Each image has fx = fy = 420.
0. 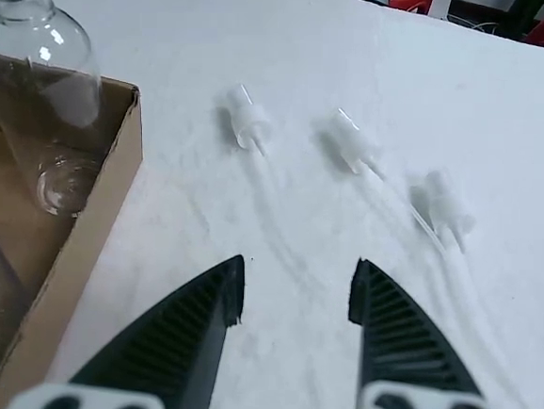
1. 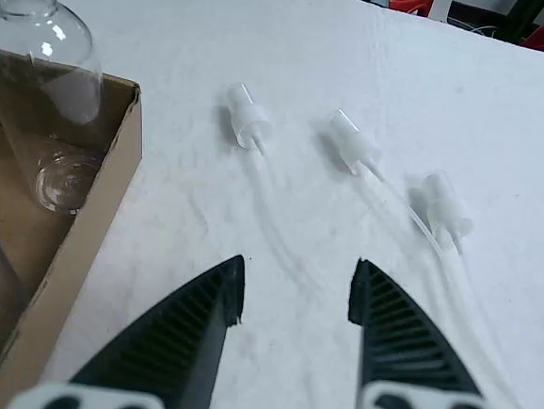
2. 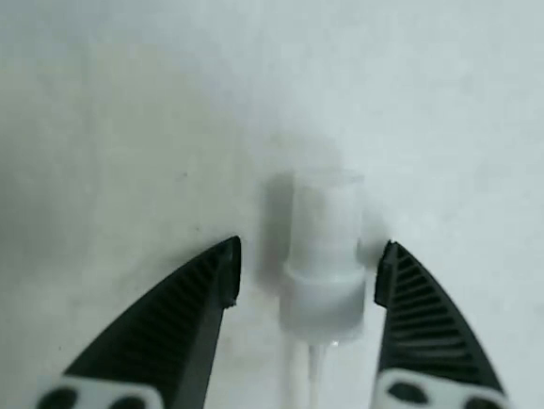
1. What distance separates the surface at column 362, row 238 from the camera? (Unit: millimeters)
125 millimeters
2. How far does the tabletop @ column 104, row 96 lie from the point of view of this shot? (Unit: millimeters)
111 millimeters
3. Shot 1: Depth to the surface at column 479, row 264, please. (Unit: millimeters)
253 millimeters
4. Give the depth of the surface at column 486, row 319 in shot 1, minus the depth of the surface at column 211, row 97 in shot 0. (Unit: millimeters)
-57 millimeters
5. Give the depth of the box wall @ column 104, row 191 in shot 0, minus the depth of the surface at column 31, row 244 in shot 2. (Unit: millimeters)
70 millimeters
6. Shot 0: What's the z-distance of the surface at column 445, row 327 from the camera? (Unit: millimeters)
222 millimeters
